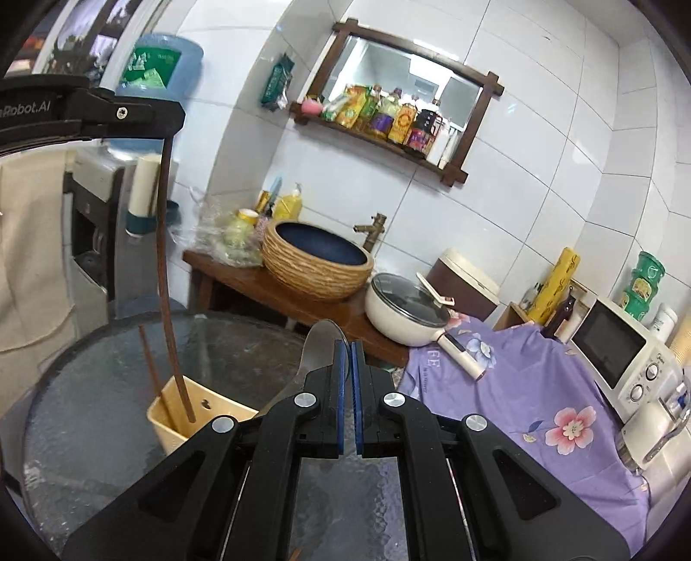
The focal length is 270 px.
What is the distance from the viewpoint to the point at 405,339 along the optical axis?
75.7 cm

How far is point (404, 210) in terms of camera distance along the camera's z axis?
3.486 ft

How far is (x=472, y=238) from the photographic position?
1050mm

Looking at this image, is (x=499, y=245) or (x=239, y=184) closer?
(x=239, y=184)

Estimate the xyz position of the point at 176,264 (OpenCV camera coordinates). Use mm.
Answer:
(-634, -54, 860)

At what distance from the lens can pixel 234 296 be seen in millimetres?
1021

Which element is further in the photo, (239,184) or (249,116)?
(239,184)

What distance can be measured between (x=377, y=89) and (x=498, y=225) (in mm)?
758

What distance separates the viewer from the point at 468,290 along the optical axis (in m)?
0.871

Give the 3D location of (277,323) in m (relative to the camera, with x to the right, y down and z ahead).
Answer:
(-0.276, 0.184, 1.065)

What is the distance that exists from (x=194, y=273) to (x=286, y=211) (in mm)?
445

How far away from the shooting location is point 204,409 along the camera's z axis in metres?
0.254

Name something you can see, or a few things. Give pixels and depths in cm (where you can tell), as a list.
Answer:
- glass table (87, 388)
- metal spoon (317, 350): 14.6 cm

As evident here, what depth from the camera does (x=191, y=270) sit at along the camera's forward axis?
2.803 ft

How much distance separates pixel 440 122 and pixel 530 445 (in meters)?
1.125

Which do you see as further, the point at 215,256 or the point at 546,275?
the point at 546,275

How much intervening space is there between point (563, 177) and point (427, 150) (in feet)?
2.341

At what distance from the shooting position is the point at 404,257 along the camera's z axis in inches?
44.36
